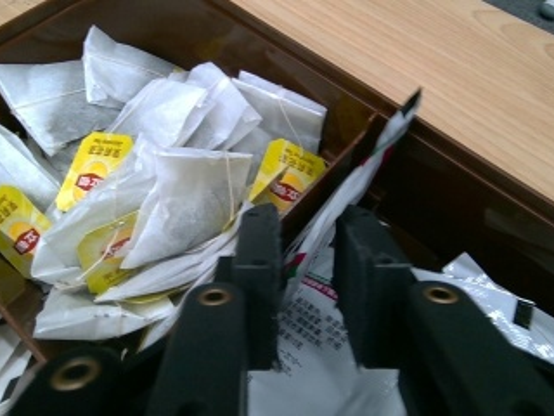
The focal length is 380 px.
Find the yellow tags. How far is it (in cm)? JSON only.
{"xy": [94, 165], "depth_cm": 13.5}
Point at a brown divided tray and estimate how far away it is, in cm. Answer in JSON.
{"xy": [194, 30], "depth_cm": 16.3}
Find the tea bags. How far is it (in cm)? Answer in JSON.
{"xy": [180, 196], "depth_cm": 12.7}
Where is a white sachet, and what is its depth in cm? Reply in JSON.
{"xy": [324, 319], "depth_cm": 11.9}
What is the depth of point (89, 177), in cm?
13.4
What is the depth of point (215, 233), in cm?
13.4
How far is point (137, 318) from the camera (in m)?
0.111
